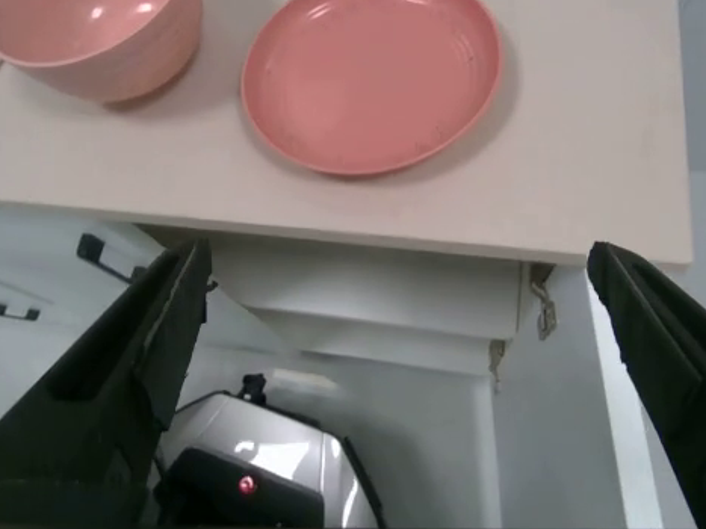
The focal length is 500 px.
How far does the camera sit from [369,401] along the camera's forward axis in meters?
1.013

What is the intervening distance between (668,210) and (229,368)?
38.32 inches

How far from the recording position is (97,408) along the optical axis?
0.072 metres

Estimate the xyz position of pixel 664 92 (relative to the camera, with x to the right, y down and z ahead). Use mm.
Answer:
(207, -114, 319)

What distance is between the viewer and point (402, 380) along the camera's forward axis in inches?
39.79

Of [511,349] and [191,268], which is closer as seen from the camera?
[191,268]

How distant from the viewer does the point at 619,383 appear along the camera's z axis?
0.920 ft

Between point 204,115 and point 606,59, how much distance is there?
0.955 feet

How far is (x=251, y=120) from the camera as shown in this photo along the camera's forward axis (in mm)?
335

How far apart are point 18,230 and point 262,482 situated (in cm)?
60.4

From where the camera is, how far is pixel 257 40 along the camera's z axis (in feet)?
1.147

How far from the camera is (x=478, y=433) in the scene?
950 mm

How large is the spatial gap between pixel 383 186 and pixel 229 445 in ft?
2.686

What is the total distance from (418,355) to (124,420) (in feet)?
2.799

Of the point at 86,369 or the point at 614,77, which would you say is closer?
the point at 86,369

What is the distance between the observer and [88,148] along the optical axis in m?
0.377

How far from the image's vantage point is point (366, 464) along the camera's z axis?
0.979 m

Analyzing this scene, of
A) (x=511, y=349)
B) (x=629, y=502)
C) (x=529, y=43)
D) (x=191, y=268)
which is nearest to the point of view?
(x=191, y=268)

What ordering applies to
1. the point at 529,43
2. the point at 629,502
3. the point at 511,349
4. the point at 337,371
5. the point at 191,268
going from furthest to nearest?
1. the point at 337,371
2. the point at 511,349
3. the point at 529,43
4. the point at 629,502
5. the point at 191,268

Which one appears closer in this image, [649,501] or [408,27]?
[649,501]

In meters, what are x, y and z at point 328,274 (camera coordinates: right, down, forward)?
(-0.035, 0.013, 0.709)

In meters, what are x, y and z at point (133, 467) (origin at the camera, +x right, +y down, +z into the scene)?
(-0.036, 0.033, 0.081)

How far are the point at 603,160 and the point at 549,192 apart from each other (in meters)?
0.042
